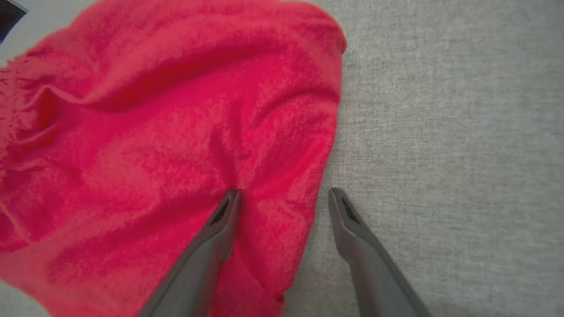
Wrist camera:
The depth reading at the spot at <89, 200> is 11.9 centimetres.
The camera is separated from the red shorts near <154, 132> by 11.1 centimetres.
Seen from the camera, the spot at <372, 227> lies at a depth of 8.8 centimetres.
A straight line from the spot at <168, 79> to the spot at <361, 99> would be 9.5 centimetres long.
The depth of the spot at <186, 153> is 10.5 centimetres.
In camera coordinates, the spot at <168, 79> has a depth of 10.8 centimetres.
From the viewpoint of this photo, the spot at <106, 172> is 11.7 centimetres away.
